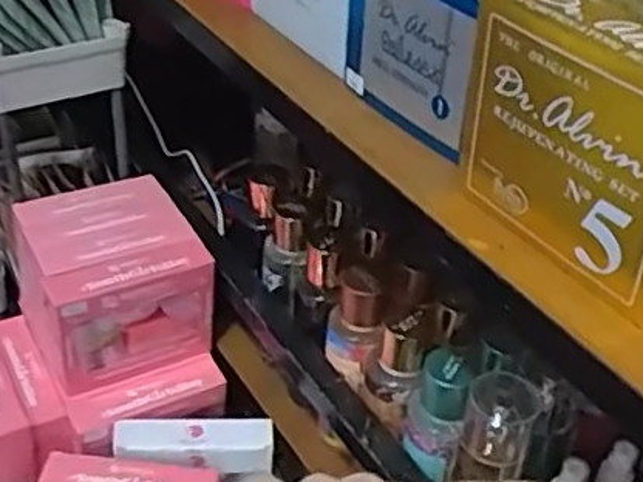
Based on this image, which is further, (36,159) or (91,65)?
(36,159)

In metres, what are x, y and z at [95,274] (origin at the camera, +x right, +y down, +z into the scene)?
(-0.200, 0.029, 0.780)

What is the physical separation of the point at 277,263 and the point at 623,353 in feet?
1.387

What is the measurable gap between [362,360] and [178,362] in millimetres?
228

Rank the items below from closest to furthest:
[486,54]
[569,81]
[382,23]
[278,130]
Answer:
[569,81], [486,54], [382,23], [278,130]

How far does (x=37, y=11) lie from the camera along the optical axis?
0.841 m

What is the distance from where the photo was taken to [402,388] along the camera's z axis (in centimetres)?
66.5

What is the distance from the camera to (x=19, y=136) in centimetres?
108.9

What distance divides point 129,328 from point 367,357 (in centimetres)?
25.1

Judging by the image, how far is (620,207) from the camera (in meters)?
0.408

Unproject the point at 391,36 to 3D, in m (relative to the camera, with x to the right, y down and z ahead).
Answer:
(0.043, -0.126, 0.548)

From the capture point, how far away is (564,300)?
0.441 meters

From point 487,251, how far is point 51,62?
20.66 inches

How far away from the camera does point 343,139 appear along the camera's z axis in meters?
0.557

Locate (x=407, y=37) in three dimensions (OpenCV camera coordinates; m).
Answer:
(0.051, -0.122, 0.534)

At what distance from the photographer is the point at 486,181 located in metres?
0.484

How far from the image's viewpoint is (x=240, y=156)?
1.045 m

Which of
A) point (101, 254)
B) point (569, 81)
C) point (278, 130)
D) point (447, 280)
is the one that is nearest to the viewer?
point (569, 81)

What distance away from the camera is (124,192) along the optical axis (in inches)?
34.55

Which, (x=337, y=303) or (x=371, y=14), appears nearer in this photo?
(x=371, y=14)

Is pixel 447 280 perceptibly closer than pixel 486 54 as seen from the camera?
No

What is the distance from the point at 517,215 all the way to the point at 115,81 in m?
0.524

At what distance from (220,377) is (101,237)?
6.95 inches
